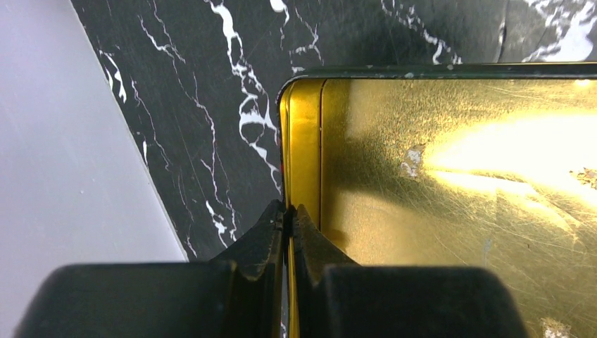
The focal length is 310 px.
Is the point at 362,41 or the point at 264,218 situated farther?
the point at 362,41

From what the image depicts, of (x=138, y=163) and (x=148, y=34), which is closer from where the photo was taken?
(x=148, y=34)

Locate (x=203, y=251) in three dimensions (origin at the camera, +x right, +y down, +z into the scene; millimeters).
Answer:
(-72, 64, 243)

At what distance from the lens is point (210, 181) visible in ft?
0.705

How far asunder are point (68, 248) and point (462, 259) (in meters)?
0.265

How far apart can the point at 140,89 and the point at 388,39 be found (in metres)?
0.171

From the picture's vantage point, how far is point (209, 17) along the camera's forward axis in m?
0.174

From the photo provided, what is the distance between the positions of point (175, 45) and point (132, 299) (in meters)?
0.194

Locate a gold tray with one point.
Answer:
(450, 190)

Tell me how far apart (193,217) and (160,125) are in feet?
0.239

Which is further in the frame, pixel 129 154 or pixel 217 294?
pixel 129 154

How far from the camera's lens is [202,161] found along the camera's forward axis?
0.212 m

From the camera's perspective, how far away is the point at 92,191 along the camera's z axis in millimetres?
247

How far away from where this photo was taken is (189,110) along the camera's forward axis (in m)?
0.203

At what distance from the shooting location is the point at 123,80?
0.221 meters

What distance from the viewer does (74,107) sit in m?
0.243

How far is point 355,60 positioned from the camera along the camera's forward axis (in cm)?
14.7

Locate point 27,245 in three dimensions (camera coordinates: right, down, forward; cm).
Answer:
(-18.4, 5.1, 20.7)
